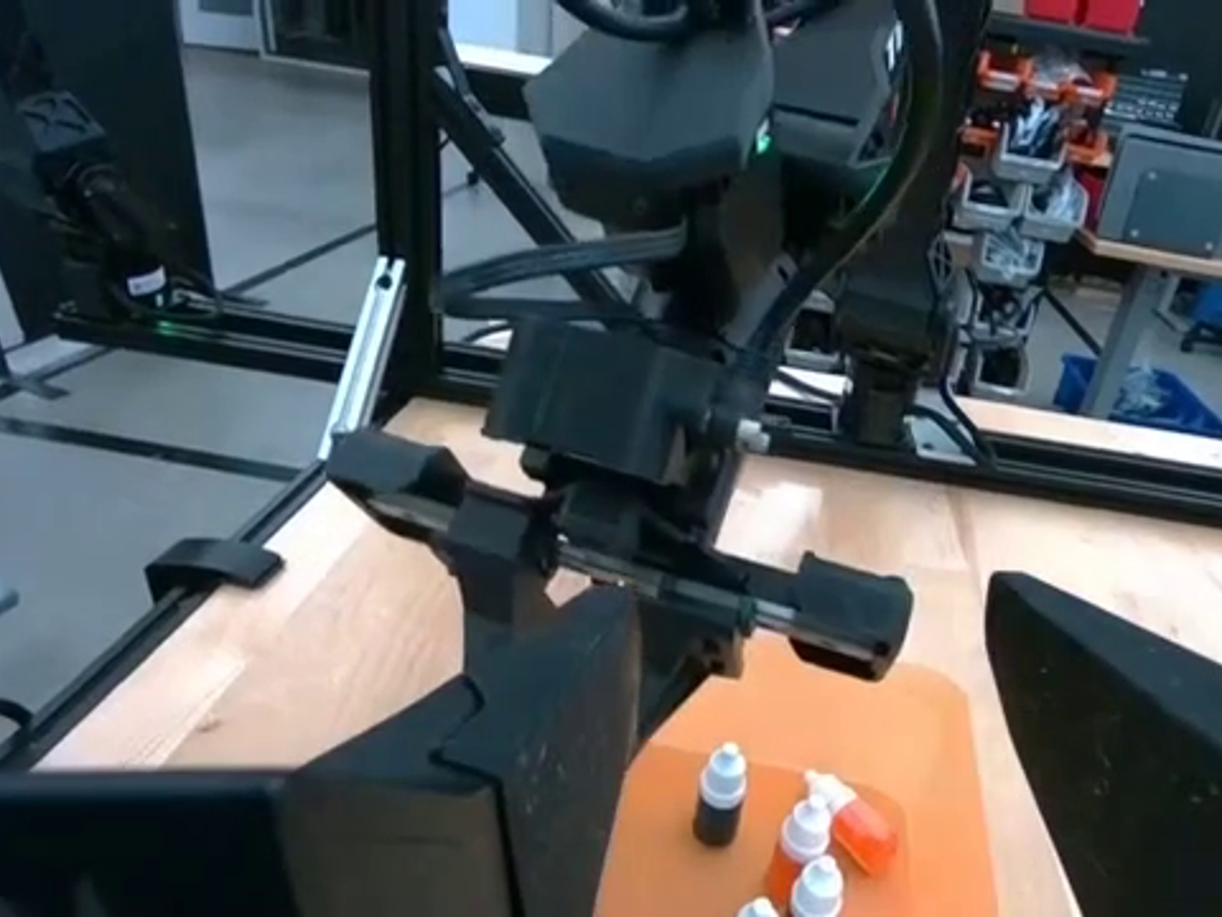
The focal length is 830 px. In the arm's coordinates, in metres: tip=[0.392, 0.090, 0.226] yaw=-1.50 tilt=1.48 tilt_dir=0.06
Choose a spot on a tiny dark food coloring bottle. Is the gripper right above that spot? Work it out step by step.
Tiny dark food coloring bottle: pixel (719, 806)
Spot straight below the gripper: below the image
Gap right in the image ≈ 0.007 m
Gap up in the image ≈ 0.141 m
Image right, in the arm's axes = (cos(yaw), sin(yaw)) = (cos(-1.50), sin(-1.50)) = (0.071, -0.997)
Image up, in the arm's axes = (-sin(yaw), cos(yaw)) = (0.997, 0.071)
Move = gap right * image right + gap up * image up = 0.007 * (0.071, -0.997) + 0.141 * (0.997, 0.071) = (0.141, 0.003) m
Goal = tip + move = (0.392, 0.090) + (0.141, 0.003) = (0.533, 0.093) m
Length of the move = sqrt(0.141^2 + 0.003^2) = 0.141 m
Lined up (within 0.02 m)? 0.141 >= 0.02, so no
